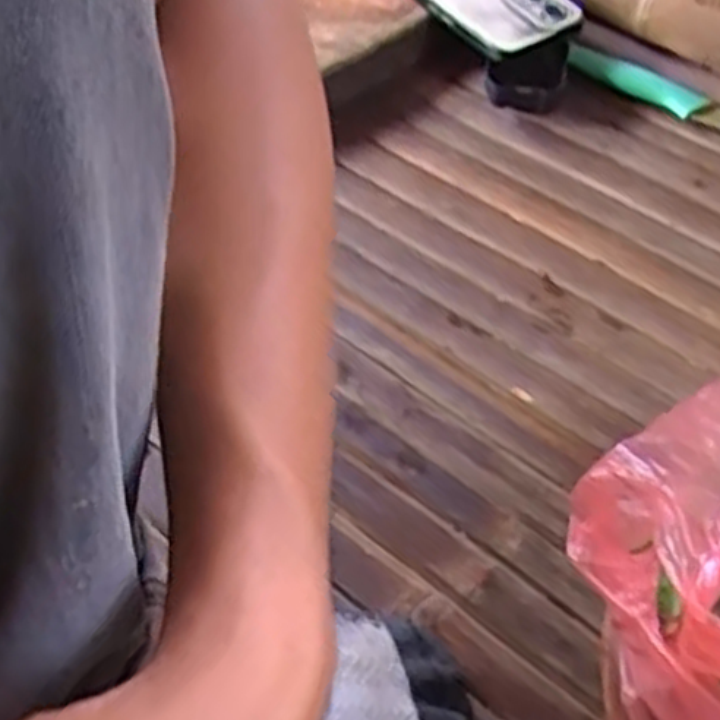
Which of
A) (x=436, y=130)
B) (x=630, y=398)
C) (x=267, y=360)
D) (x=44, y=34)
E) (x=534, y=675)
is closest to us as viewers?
(x=44, y=34)

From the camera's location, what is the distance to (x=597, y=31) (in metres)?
0.729

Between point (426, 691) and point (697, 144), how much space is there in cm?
40.4

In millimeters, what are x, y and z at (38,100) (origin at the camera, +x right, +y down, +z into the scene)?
(-46, -37, 151)

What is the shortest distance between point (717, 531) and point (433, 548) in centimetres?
20.9

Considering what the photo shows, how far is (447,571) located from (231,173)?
0.273m

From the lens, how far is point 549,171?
0.657 metres

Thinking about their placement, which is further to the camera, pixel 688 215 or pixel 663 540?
pixel 688 215

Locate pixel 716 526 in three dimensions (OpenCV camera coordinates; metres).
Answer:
(0.108, 0.050, 0.314)

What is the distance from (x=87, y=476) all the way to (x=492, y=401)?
366mm

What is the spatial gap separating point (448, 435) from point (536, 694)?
137 millimetres

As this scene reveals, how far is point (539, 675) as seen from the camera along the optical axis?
47.1 centimetres

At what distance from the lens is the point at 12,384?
206mm

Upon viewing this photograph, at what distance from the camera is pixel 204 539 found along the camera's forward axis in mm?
249

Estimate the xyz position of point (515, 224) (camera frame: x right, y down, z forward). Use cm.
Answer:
(9.5, -8.3, 63.3)

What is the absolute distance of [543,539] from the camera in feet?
1.665

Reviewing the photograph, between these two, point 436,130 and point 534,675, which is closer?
point 534,675

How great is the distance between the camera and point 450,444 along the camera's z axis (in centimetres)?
54.1

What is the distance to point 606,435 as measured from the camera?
541 mm

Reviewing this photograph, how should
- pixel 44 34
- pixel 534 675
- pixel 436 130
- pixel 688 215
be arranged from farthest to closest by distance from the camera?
1. pixel 436 130
2. pixel 688 215
3. pixel 534 675
4. pixel 44 34

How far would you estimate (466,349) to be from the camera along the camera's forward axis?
57.5 cm

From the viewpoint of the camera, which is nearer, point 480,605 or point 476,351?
point 480,605

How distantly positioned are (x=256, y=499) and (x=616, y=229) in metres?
0.436
